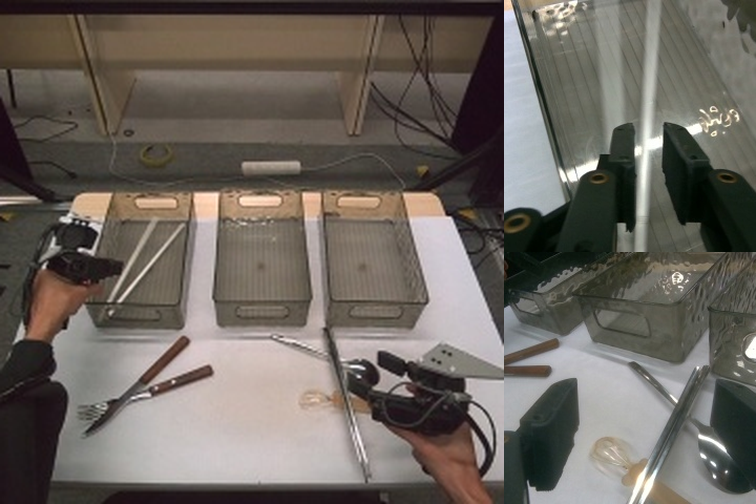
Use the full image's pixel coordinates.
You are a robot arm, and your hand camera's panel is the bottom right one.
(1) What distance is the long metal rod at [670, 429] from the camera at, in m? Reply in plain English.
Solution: Measured from the camera, the long metal rod at [670, 429] is 0.188m away.
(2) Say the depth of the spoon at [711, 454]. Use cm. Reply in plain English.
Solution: The depth of the spoon at [711, 454] is 17.9cm.
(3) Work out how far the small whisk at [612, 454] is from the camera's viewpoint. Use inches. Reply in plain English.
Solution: The depth of the small whisk at [612, 454] is 7.9in.
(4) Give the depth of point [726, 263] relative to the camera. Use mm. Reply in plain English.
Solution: Point [726, 263] has a depth from the camera of 286mm.
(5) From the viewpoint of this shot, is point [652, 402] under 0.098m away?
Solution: no
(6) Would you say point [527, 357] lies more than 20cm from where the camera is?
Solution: yes
